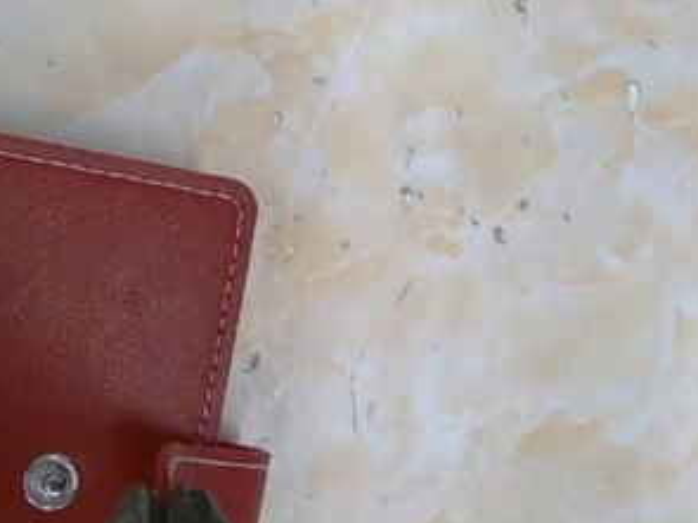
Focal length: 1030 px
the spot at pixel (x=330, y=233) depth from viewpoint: 0.192 meters
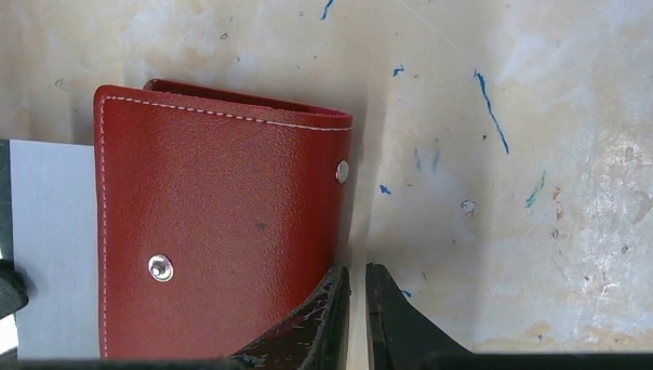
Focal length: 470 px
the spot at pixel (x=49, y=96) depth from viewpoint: 0.181 meters
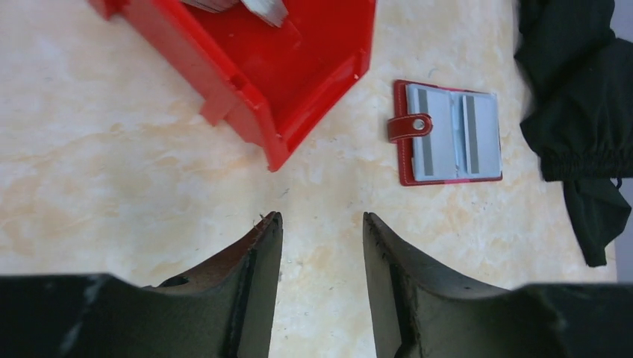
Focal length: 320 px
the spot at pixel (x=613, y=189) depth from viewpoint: 0.473 meters
